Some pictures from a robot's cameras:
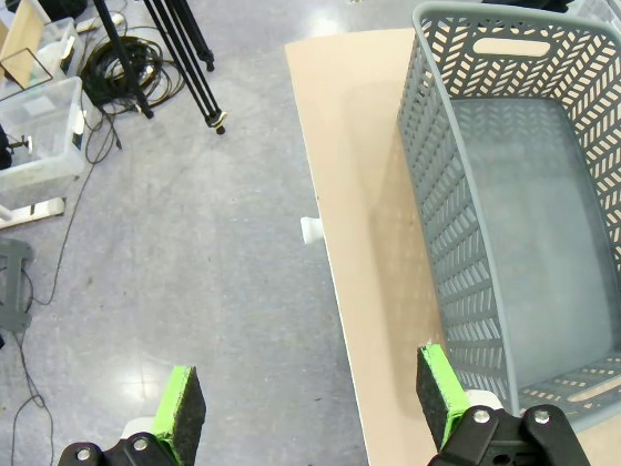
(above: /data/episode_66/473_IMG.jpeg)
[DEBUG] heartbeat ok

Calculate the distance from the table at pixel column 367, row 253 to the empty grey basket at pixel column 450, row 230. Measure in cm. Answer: Approx. 8.5 cm.
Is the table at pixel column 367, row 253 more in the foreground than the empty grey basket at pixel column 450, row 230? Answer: No.
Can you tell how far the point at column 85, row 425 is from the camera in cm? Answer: Approx. 107.8 cm.
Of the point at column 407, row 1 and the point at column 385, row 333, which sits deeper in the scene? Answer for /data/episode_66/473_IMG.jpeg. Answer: The point at column 407, row 1.
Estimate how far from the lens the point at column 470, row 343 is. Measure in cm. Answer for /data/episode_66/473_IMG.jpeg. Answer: Approx. 25.2 cm.
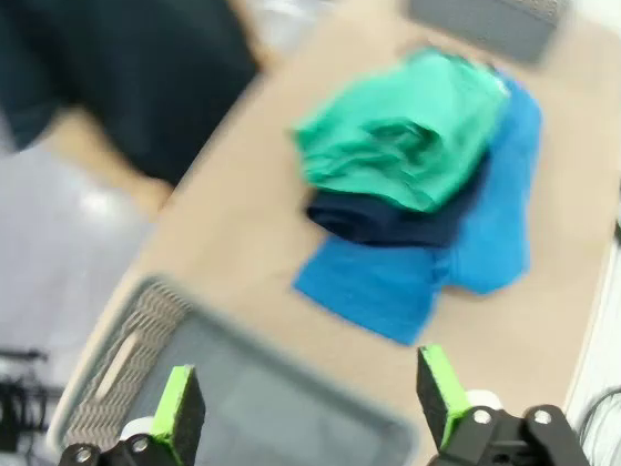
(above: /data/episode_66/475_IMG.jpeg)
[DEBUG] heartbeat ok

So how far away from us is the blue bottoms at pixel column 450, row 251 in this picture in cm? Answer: Approx. 41.9 cm.
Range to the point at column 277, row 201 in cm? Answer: Approx. 52.1 cm.
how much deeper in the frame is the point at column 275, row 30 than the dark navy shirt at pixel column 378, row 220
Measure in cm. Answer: Approx. 136.0 cm.
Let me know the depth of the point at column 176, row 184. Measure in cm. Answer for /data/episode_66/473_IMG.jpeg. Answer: Approx. 130.1 cm.
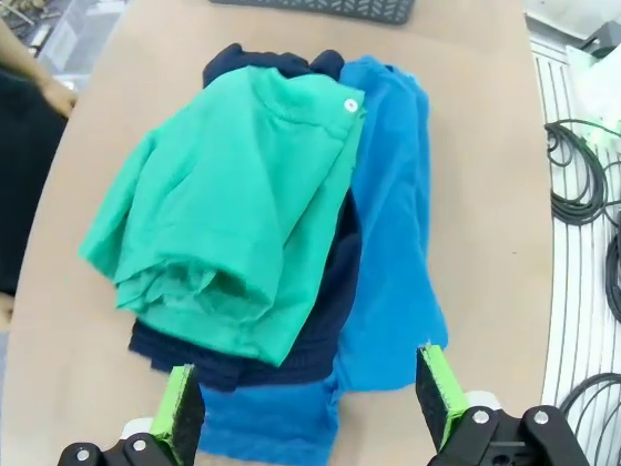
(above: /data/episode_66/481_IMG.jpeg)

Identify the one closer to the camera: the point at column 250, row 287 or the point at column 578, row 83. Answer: The point at column 250, row 287.
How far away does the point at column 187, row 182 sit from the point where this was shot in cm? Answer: Approx. 23.9 cm.
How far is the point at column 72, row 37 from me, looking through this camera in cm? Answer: Approx. 147.6 cm.
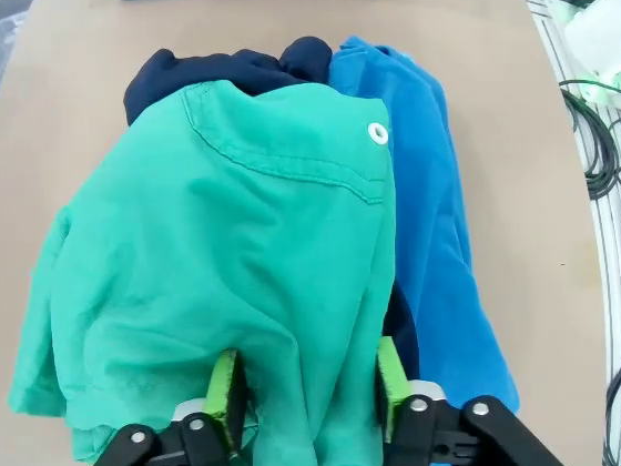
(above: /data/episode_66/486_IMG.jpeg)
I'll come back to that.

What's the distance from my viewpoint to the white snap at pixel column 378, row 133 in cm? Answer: Approx. 15.6 cm.
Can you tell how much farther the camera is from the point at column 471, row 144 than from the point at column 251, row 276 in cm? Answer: Approx. 19.3 cm.
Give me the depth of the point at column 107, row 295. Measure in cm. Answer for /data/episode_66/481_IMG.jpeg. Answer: Approx. 37.4 cm.
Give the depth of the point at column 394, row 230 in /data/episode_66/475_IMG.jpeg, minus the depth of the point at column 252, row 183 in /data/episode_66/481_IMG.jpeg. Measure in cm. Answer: 16.4 cm.
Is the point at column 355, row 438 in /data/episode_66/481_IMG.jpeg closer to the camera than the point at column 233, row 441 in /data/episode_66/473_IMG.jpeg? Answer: Yes.
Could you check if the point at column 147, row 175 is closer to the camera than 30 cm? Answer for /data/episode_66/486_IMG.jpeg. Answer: Yes.
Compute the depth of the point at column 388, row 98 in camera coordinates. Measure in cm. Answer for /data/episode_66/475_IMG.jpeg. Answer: Approx. 39.3 cm.
